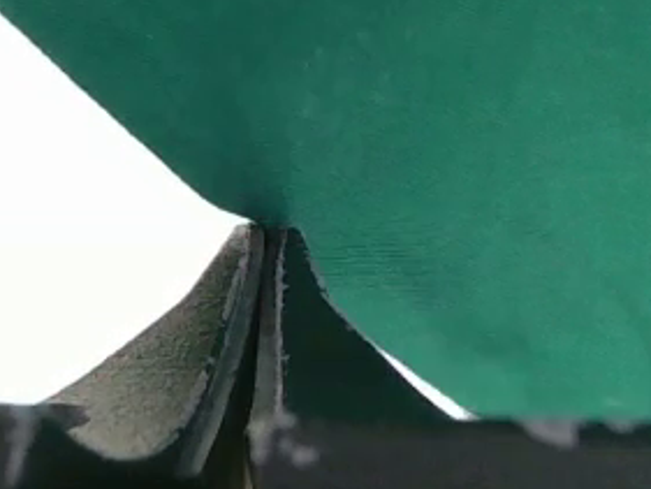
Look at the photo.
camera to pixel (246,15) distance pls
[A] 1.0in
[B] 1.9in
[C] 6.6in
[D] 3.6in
[C] 6.6in
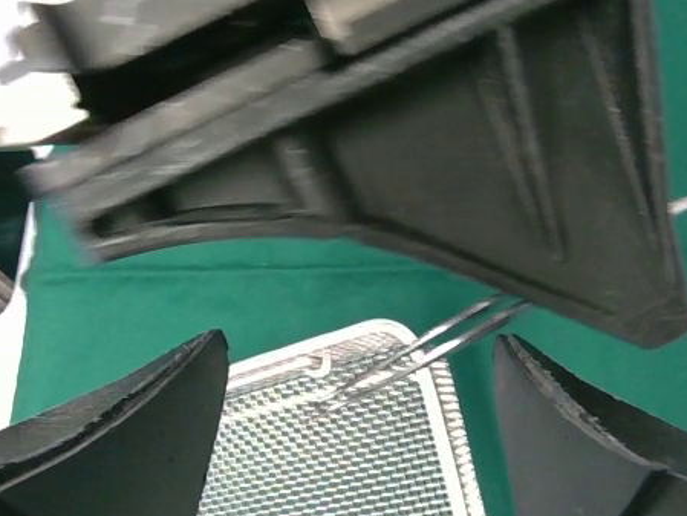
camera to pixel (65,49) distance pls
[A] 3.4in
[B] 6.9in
[A] 3.4in
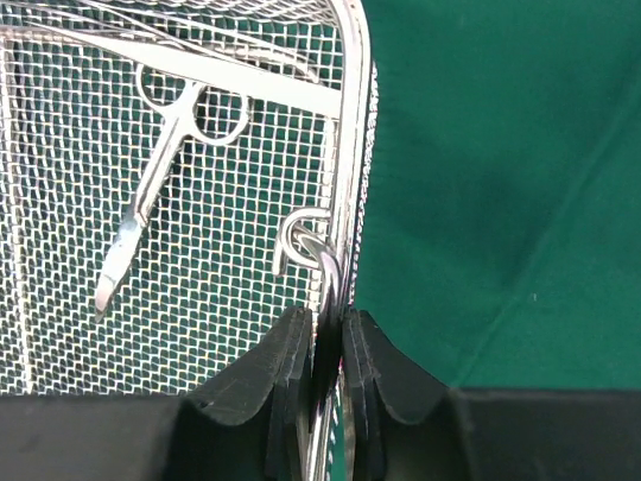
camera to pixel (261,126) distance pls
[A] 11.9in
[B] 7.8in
[B] 7.8in
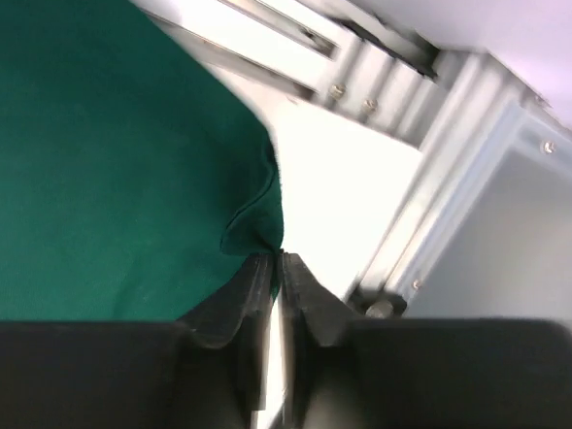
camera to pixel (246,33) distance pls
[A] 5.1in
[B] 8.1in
[B] 8.1in
